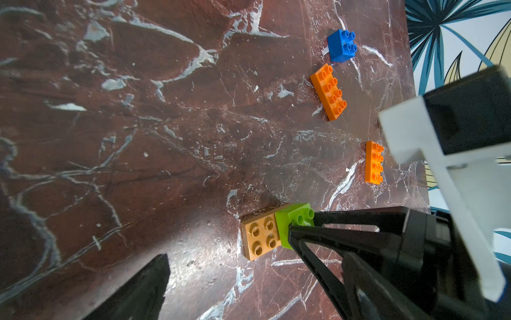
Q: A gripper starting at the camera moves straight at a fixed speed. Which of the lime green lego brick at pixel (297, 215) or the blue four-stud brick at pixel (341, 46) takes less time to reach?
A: the lime green lego brick
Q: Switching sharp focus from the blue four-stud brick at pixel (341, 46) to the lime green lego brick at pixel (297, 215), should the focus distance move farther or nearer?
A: nearer
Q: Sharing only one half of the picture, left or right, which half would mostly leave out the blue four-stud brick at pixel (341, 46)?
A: left
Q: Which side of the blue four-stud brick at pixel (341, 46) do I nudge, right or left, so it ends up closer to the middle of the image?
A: right
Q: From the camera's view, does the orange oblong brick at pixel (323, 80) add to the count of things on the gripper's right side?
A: yes
